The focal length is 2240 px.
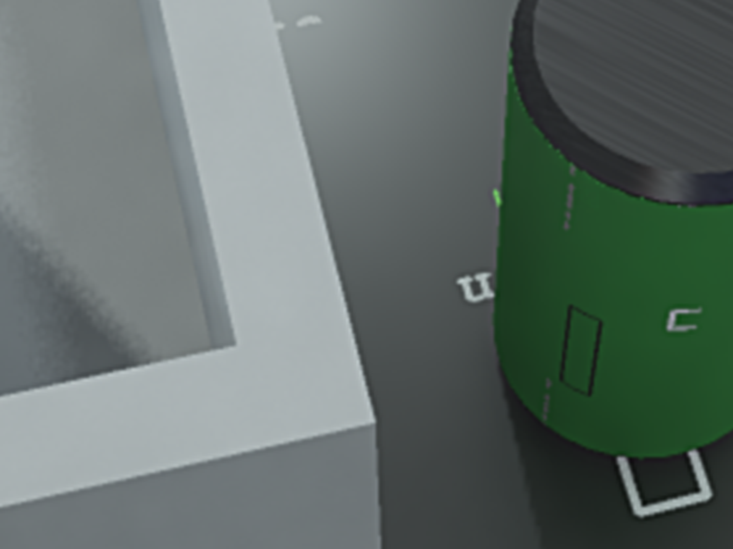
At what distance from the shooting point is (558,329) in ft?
1.492

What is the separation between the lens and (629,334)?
0.441 m

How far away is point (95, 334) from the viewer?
512mm

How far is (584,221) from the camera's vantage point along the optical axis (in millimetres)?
412

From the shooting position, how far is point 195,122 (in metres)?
0.283

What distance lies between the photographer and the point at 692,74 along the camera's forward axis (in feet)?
1.315

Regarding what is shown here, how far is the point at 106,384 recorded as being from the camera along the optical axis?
0.266 m

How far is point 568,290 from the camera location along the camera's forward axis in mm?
438

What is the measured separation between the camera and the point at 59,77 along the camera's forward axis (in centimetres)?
54.5
